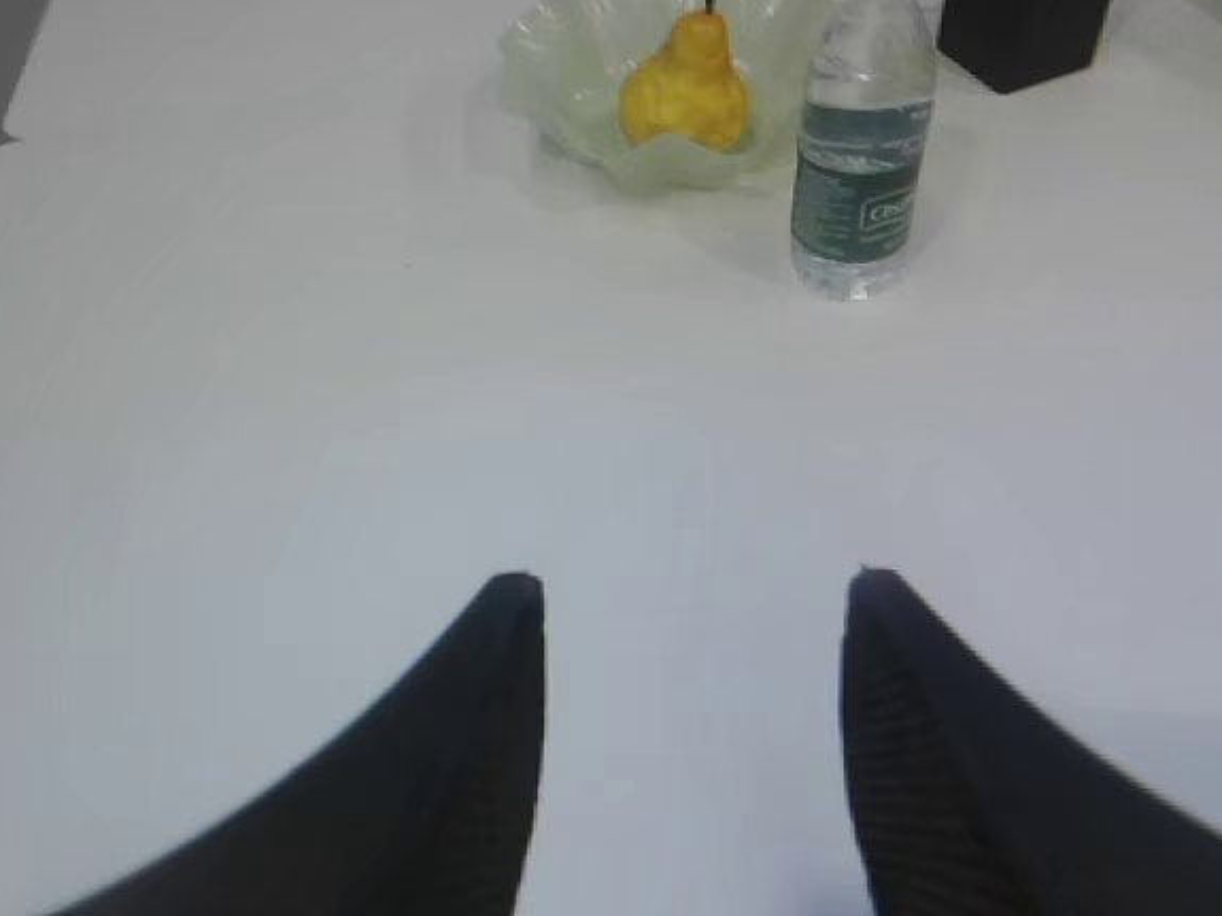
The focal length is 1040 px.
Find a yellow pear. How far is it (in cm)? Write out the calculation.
Pixel: (687, 92)
Edges: (634, 73), (736, 73)
Size in the image = 736 - 634 = 102 px
Real size ≈ 5.8 cm
Distance from the camera = focal length * real size / size in the image = 1040 * 5.8 / 102 = 59.1 cm
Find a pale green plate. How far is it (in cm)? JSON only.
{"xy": [570, 54], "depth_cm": 67.3}
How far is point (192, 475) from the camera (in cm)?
48.1
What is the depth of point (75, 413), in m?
0.51
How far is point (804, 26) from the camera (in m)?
0.66
